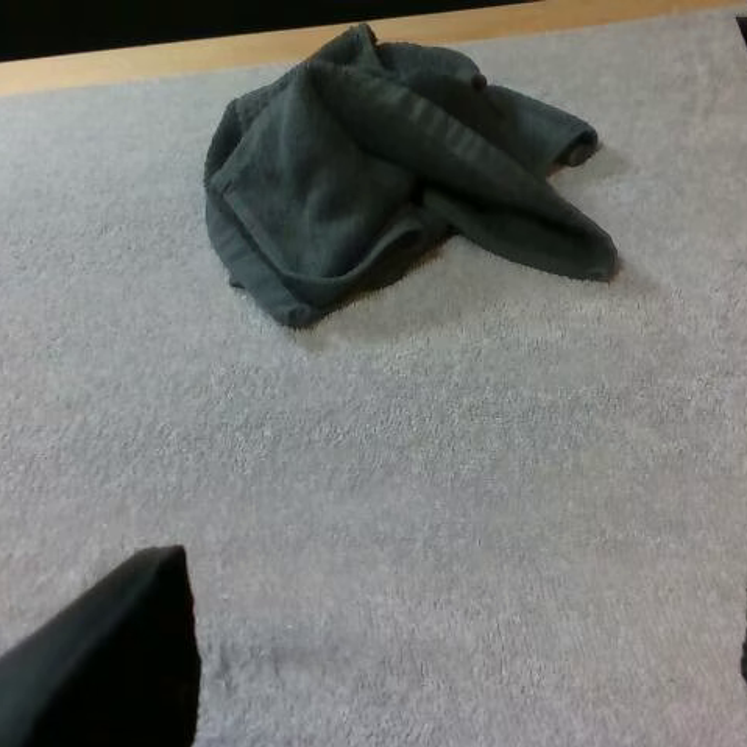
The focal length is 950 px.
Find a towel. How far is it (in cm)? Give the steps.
Pixel: (378, 164)
Endpoints: (205, 195), (596, 135)
Apparent size = √((596 − 205)² + (195 − 135)²) = 396 px
True size ≈ 22.9 cm
Distance from the camera = focal length × true size ÷ apparent size = 950 × 22.9 ÷ 396 = 54.9 cm
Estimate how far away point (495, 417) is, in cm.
42.9
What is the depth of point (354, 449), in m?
0.427
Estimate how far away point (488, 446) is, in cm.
41.7
